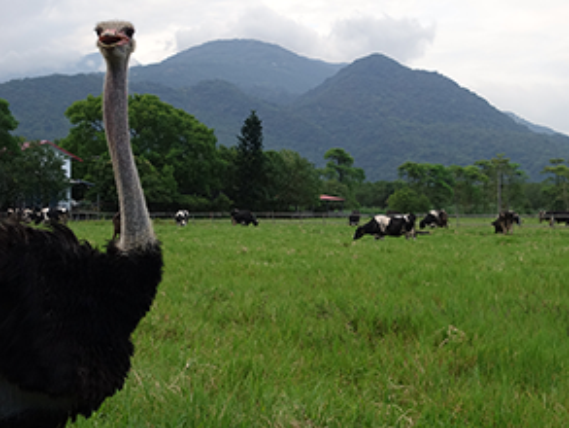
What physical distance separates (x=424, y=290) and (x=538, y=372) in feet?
11.4

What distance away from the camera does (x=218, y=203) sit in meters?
60.2

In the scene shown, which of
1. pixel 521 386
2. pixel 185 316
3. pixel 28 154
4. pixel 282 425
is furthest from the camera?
pixel 28 154

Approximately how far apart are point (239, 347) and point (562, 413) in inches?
100

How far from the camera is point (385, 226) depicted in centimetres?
2499

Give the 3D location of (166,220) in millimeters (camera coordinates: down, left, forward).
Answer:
(578, 9123, 46040)

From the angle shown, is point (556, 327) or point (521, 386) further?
point (556, 327)

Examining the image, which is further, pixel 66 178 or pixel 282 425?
pixel 66 178

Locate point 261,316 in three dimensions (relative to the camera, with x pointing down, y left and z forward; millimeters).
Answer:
(1089, 245, 6270)

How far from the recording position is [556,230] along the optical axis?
3163 centimetres

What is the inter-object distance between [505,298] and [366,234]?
18.5m

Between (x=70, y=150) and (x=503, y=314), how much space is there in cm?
5766

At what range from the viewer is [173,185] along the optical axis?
51.9 metres

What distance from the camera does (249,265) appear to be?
1090 centimetres

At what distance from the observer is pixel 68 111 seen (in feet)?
184

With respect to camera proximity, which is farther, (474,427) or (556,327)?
(556,327)

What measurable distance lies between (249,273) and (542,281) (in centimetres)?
454

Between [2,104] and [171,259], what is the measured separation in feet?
140

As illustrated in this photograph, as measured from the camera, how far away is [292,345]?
5.04 metres

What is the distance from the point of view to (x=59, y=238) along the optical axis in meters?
2.40

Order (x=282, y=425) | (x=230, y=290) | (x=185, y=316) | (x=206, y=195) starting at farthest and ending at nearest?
(x=206, y=195)
(x=230, y=290)
(x=185, y=316)
(x=282, y=425)

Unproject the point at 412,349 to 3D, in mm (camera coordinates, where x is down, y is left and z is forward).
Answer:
(1110, -1052, 4798)

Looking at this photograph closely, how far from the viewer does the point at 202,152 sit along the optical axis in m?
60.2
